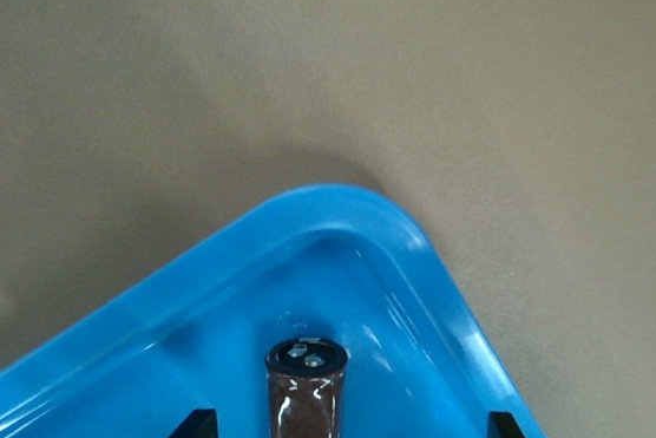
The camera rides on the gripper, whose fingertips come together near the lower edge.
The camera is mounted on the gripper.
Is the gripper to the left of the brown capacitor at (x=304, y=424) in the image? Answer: no
